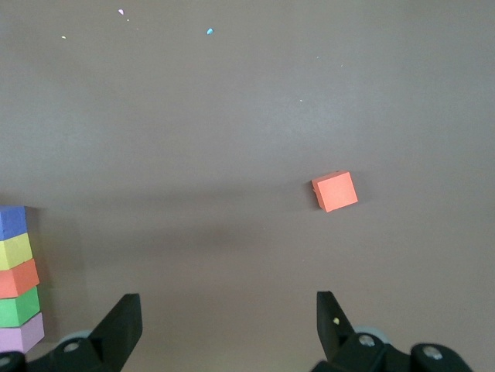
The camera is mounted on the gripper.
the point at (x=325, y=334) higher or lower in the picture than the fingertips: lower
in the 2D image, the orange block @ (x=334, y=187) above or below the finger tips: above
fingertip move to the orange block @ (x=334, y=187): 17 centimetres to the right, 1 centimetre up, 39 centimetres forward
